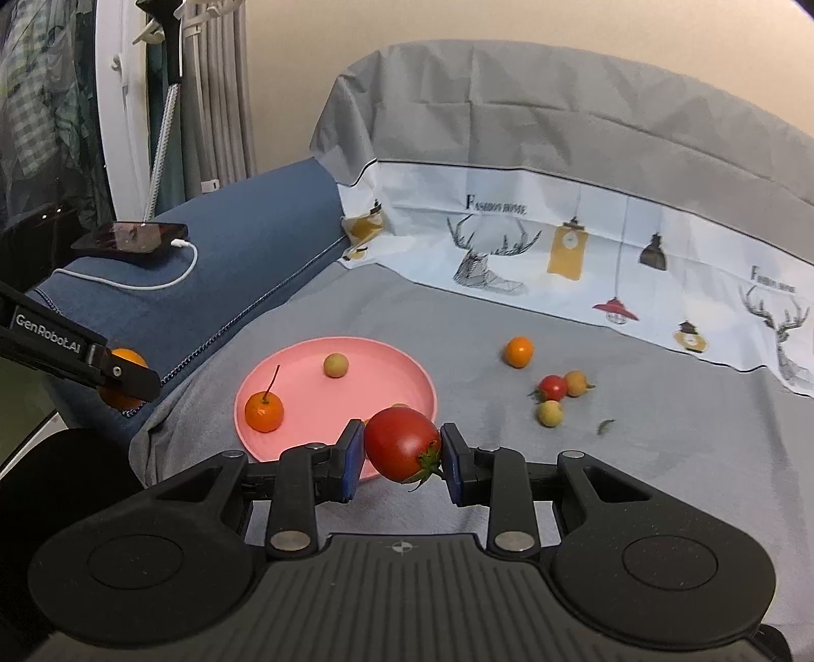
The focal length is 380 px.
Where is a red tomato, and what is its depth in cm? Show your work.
Location: (402, 451)
Opposite edges: (402, 405), (402, 483)
Span in the image = 483 − 405 = 78 px
True span ≈ 2.9 cm
Distance = focal length × true span / span in the image = 380 × 2.9 / 78 = 14.1 cm
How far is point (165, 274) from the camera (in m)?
0.340
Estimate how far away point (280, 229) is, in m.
0.515
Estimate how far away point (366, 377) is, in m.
0.415
